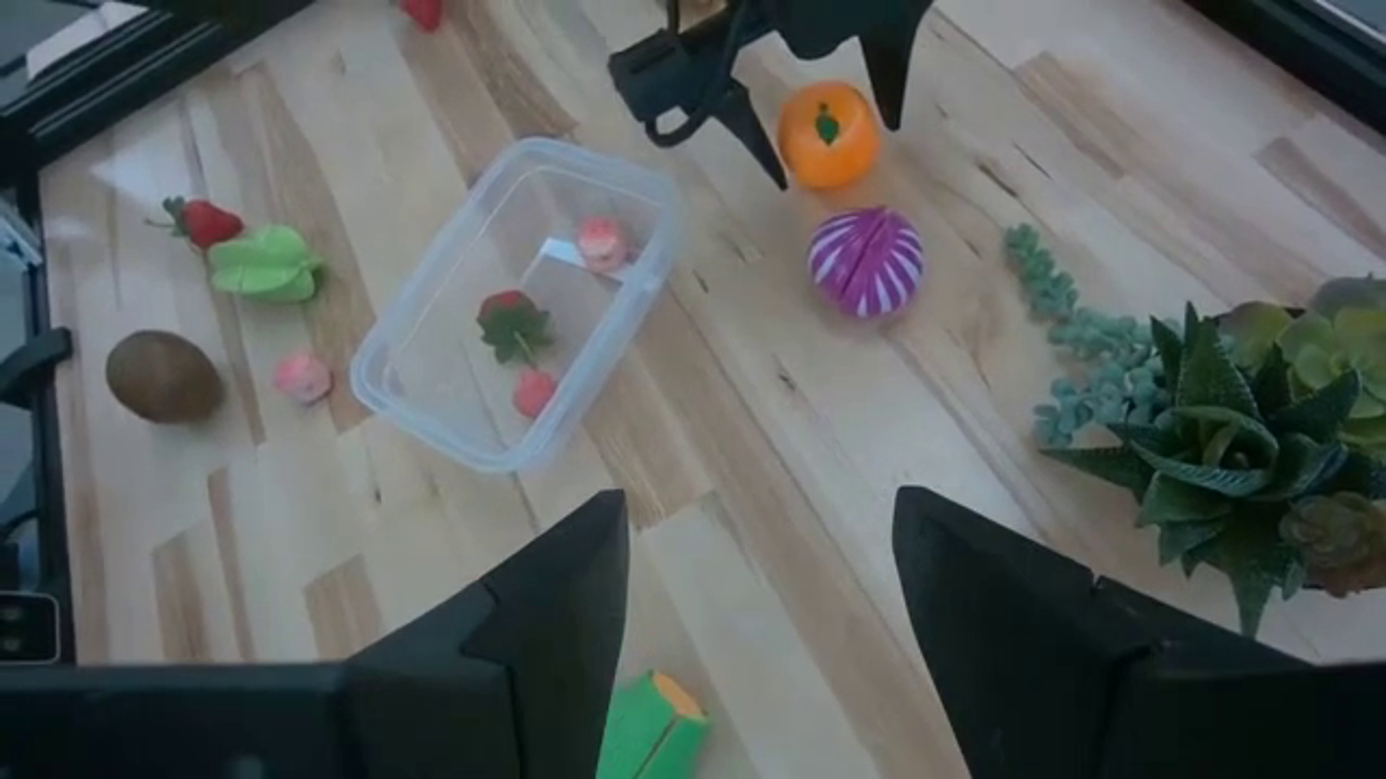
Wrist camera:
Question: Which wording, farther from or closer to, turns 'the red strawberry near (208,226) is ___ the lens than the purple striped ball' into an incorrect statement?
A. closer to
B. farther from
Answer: A.

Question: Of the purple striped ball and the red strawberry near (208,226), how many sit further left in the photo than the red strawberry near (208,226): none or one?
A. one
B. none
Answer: B.

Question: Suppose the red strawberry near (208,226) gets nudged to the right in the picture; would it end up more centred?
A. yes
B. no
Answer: A.

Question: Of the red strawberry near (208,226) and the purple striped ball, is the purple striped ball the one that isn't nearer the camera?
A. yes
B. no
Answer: B.

